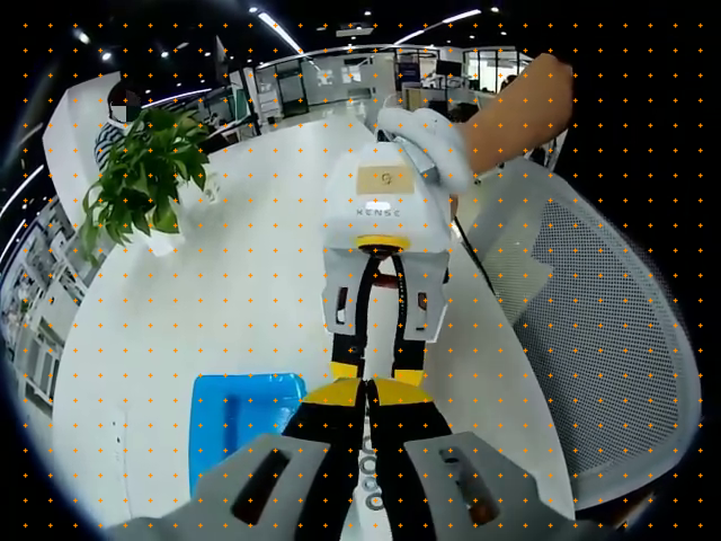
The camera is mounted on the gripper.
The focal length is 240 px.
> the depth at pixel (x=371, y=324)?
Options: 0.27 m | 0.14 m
0.27 m
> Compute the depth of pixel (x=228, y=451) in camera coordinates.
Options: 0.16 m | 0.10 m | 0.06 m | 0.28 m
0.16 m
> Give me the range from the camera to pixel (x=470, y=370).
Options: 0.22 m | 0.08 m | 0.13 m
0.22 m
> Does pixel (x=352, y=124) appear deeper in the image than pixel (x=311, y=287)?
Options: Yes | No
Yes
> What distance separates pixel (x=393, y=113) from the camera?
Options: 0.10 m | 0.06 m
0.10 m
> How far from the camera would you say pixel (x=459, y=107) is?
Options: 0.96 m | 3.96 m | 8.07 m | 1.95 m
3.96 m
